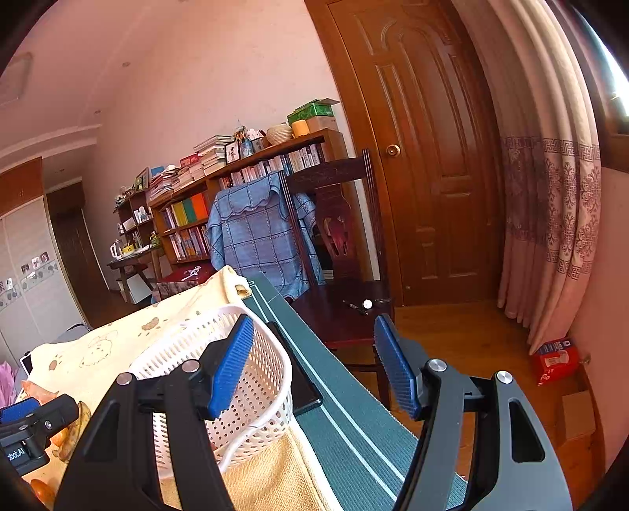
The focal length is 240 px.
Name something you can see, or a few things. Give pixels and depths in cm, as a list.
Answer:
- basket (260, 377): 22.4 cm

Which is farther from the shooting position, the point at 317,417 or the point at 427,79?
the point at 427,79

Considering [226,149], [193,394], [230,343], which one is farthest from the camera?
[226,149]

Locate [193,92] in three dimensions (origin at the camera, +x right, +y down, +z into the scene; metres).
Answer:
(-0.937, -1.308, 1.410)

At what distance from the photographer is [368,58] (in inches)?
37.79

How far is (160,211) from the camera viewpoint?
178.0cm

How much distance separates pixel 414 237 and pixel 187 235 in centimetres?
163.6

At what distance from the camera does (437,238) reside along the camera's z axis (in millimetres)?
1223

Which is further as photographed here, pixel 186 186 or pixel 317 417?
pixel 186 186

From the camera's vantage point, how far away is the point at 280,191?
1.026 m

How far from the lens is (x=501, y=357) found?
2.618ft

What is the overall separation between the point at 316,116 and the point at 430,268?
1039mm

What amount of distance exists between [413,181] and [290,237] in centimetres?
71.2

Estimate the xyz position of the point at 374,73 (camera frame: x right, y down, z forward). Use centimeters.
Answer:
(33.4, -98.4, 98.8)

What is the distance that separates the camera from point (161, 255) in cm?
185.5

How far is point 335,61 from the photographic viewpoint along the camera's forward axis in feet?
3.361

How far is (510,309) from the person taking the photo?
92.6 centimetres

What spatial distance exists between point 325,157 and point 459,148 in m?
0.711
